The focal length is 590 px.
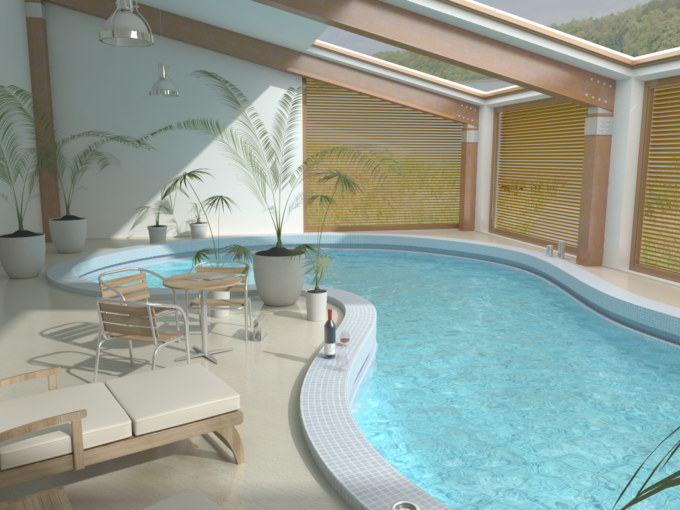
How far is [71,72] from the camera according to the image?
12.6m

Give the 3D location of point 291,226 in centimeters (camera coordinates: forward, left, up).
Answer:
(1413, 117, 68)

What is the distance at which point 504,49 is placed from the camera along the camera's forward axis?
904 centimetres

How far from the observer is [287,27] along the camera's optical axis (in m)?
11.3

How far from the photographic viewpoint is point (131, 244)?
12.5 metres

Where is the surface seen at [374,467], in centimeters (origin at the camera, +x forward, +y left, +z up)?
(334, -20, -121)

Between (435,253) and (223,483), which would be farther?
(435,253)

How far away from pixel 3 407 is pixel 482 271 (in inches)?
347

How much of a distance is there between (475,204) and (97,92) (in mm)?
9137

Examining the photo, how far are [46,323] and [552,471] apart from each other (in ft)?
17.7

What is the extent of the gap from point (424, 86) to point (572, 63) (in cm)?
484

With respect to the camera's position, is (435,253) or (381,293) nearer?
(381,293)

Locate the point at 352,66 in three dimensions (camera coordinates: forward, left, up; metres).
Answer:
(13.36, -0.28, 4.29)

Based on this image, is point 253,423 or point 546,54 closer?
point 253,423

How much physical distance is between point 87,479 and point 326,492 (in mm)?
1376

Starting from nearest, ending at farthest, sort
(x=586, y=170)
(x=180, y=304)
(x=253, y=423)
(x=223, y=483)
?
(x=223, y=483) < (x=253, y=423) < (x=180, y=304) < (x=586, y=170)

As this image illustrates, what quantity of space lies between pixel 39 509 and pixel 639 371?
5330mm

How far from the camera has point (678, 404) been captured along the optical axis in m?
5.02

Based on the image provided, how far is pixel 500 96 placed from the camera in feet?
43.5

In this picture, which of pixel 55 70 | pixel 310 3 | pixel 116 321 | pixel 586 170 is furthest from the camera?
pixel 55 70

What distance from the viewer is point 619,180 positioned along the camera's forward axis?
953 cm

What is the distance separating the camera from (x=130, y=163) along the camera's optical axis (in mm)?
13117

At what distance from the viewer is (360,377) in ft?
18.4
